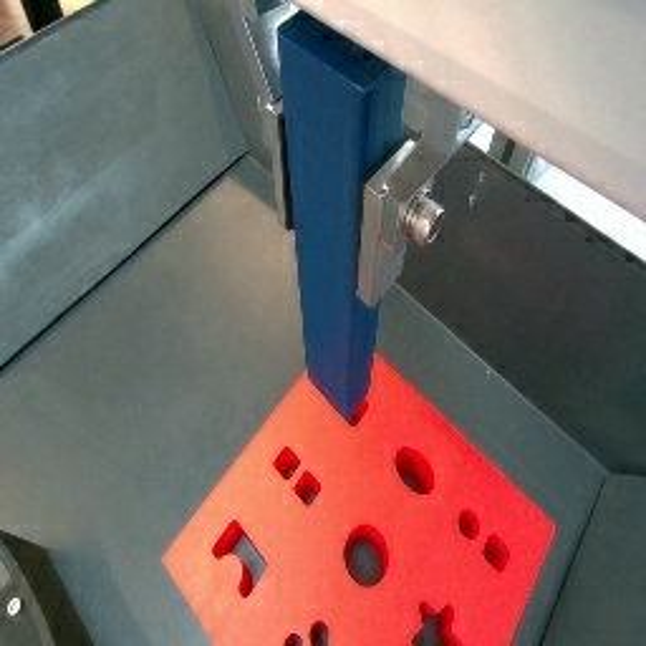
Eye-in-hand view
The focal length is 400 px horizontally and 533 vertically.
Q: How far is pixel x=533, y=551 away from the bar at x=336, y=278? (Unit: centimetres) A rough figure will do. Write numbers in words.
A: twenty-eight centimetres
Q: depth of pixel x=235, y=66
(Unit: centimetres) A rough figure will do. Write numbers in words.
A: fifty-one centimetres
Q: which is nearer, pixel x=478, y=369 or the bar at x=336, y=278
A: the bar at x=336, y=278
